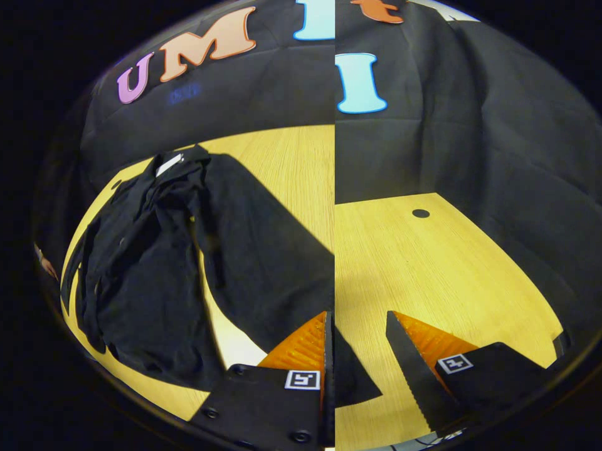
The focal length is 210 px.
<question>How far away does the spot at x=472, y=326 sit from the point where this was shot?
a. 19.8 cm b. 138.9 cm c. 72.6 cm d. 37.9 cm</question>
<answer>a.</answer>
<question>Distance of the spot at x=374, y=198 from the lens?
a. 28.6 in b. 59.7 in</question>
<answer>a.</answer>
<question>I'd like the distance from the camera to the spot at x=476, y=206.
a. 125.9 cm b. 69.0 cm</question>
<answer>b.</answer>
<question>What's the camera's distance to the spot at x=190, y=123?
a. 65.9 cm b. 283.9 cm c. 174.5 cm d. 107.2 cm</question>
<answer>a.</answer>
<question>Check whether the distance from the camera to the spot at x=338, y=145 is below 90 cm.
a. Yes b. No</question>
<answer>a.</answer>
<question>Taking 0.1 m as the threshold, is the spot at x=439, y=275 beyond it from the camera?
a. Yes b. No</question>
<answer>a.</answer>
